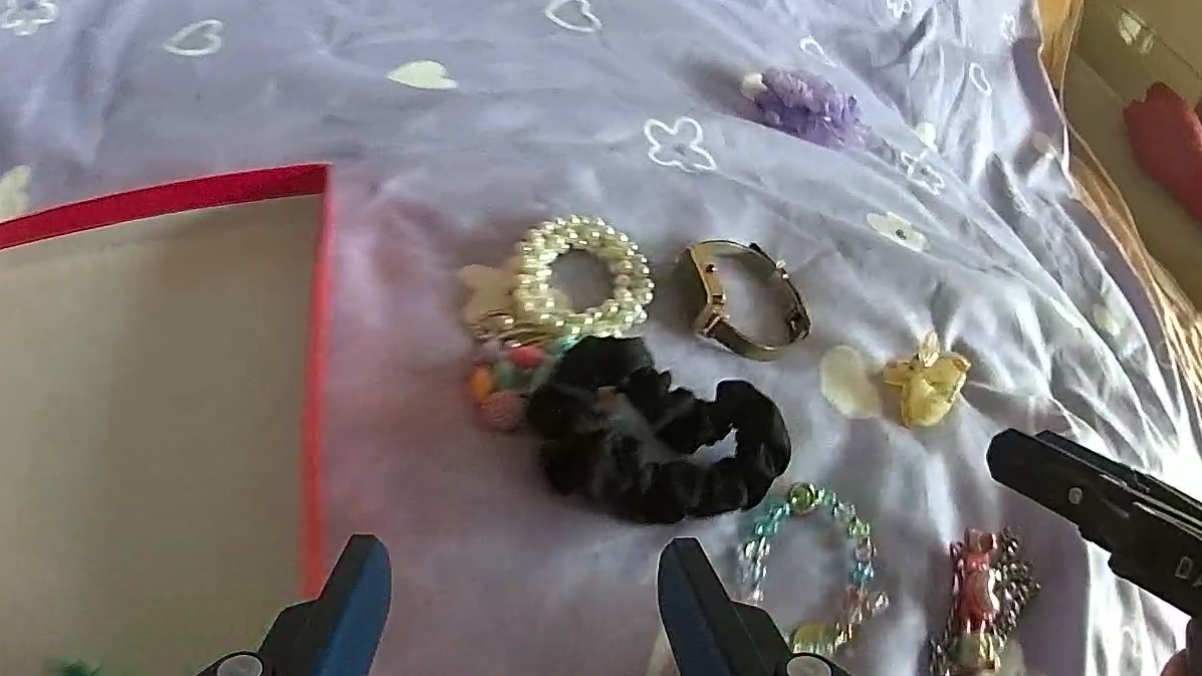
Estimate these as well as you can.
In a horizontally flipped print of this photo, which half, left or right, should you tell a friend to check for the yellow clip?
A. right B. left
B
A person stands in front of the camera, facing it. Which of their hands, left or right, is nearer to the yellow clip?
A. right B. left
B
